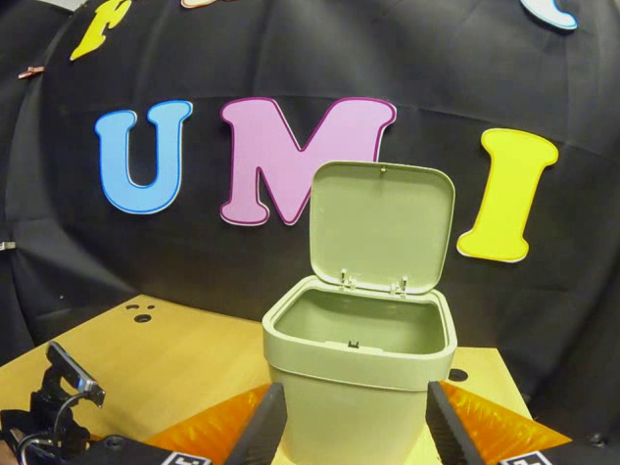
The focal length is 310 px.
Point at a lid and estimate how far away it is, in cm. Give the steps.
Pixel: (380, 204)
Opposite edges: (310, 219), (449, 233)
Apparent size = √((449 − 310)² + (233 − 219)²) = 140 px
Real size ≈ 19.2 cm
Distance from the camera = focal length × real size / apparent size = 310 × 19.2 / 140 = 42.5 cm
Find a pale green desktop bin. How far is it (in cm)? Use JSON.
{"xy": [358, 324], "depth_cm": 48.6}
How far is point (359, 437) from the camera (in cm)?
29.4
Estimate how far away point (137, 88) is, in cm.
51.1
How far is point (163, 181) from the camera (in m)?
0.599
